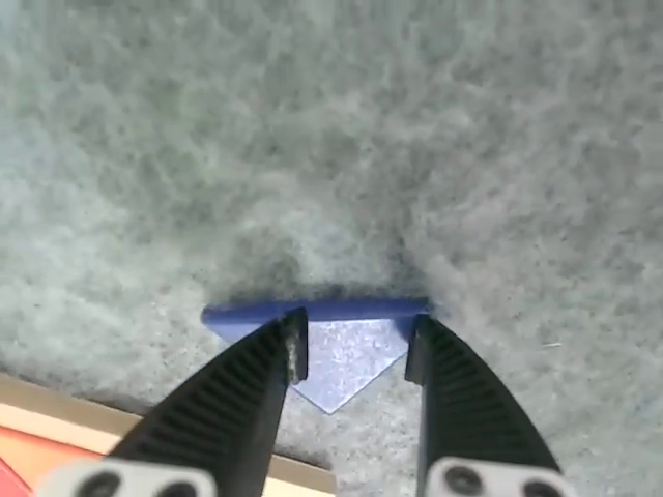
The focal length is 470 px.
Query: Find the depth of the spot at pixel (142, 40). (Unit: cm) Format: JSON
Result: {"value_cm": 9.0}
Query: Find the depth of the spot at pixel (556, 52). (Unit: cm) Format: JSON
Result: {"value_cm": 9.1}
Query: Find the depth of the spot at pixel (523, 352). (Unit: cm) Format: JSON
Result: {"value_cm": 13.4}
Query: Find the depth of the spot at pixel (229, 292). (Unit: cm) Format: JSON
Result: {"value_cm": 12.2}
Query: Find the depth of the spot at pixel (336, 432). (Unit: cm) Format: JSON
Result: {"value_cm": 15.2}
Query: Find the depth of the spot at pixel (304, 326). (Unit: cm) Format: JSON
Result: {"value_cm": 12.0}
